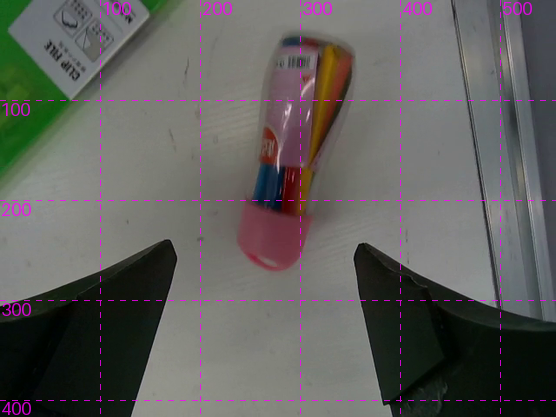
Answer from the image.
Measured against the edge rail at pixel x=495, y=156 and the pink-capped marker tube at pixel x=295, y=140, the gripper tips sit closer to the pink-capped marker tube.
